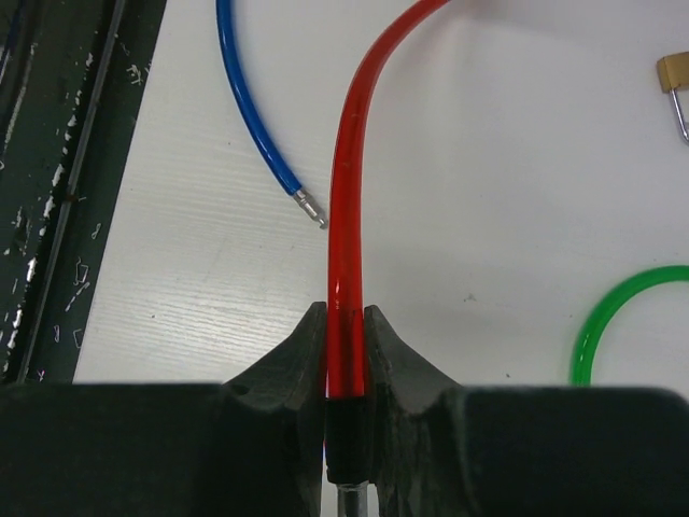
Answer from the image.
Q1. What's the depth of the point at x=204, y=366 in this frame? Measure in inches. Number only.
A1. 11.5

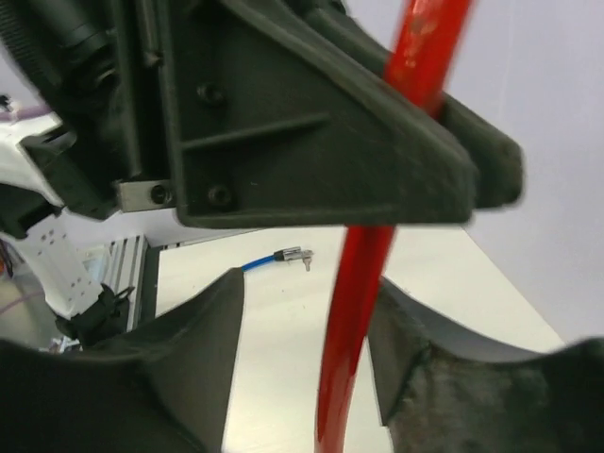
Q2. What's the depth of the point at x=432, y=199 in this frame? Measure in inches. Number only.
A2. 2.5

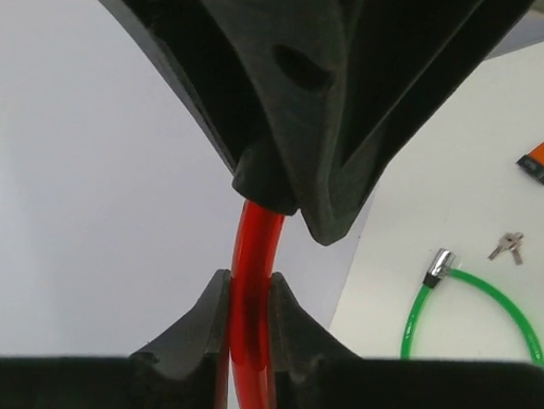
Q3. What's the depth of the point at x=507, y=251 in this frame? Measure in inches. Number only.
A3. 20.6

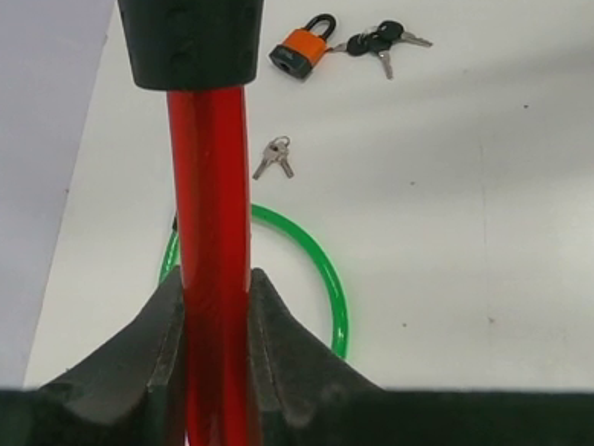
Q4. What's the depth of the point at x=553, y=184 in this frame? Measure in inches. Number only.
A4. 18.3

